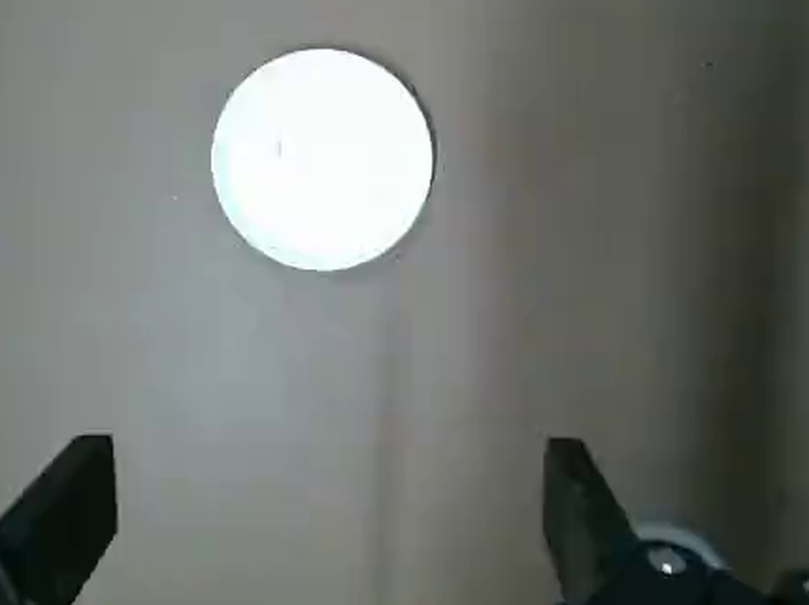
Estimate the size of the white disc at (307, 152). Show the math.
Real size ≈ 18.4 cm
Edge pixels: (223, 110), (418, 208)
Apparent size = √((418 − 223)² + (208 − 110)²) = 218 px
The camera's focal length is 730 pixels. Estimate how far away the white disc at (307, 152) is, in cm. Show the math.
Distance from the camera = focal length × real size / apparent size = 730 × 18.4 / 218 = 61.6 cm
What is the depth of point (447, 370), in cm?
64.3
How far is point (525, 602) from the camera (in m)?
0.658
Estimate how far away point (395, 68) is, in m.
0.623
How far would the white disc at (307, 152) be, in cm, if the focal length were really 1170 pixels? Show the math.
Distance from the camera = focal length × real size / apparent size = 1170 × 18.4 / 218 = 98.8 cm
